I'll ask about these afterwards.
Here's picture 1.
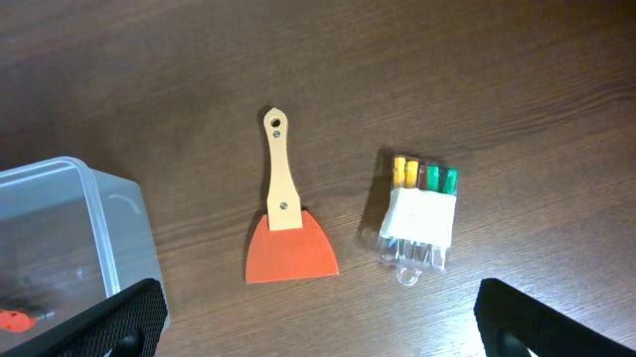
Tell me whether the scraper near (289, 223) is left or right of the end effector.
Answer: Left.
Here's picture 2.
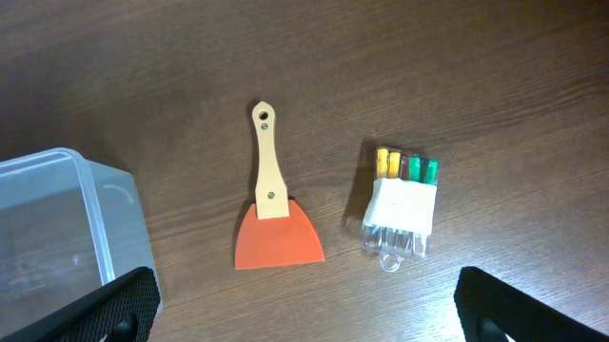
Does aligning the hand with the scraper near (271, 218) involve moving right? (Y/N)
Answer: N.
